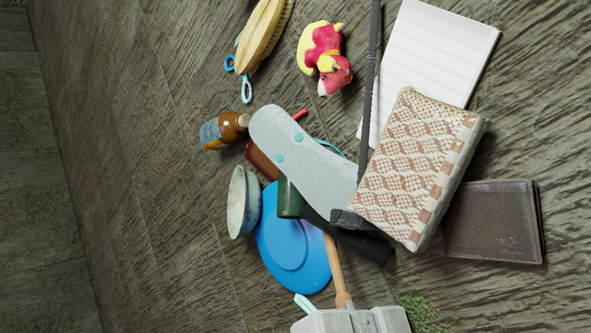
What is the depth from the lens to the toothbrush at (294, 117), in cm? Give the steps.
Edges: (245, 145), (307, 110)
Physical size across the view ≈ 13.9 cm
Size in the image = √((307 − 245)² + (145 − 110)²) = 71 px
Focal length ≈ 420 px
Distance from the camera = focal length × physical size / size in the image = 420 × 13.9 / 71 = 82.2 cm
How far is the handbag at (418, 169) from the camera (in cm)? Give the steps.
Edges: (452, 105), (387, 234)
Physical size across the view ≈ 18.5 cm
Size in the image = √((452 − 387)² + (234 − 105)²) = 144 px
Distance from the camera = focal length × physical size / size in the image = 420 × 18.5 / 144 = 54.0 cm
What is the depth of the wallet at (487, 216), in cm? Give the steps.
Edges: (441, 221), (541, 221)
Physical size across the view ≈ 11.9 cm
Size in the image = 541 − 441 = 100 px
Distance from the camera = focal length × physical size / size in the image = 420 × 11.9 / 100 = 50.0 cm
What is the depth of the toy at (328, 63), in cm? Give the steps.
Edges: (324, 20), (324, 97)
Physical size across the view ≈ 12.0 cm
Size in the image = 97 − 20 = 77 px
Distance from the camera = focal length × physical size / size in the image = 420 × 12.0 / 77 = 65.5 cm
